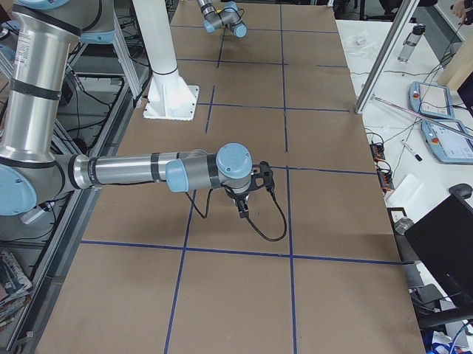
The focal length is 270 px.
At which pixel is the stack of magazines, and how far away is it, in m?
(15, 286), 1.519 m
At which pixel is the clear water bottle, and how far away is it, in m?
(412, 39), 1.811 m
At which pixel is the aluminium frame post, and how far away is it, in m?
(406, 12), 1.016 m
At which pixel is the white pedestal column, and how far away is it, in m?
(168, 96), 1.371 m
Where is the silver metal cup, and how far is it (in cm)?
(403, 224), 110.0 cm
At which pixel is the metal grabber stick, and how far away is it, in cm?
(394, 105), 163.0 cm
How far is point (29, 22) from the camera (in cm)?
51.2
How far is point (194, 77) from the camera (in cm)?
162.2
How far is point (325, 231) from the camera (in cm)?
106.2
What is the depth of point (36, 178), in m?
0.59
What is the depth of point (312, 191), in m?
1.17
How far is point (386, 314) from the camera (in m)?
0.90
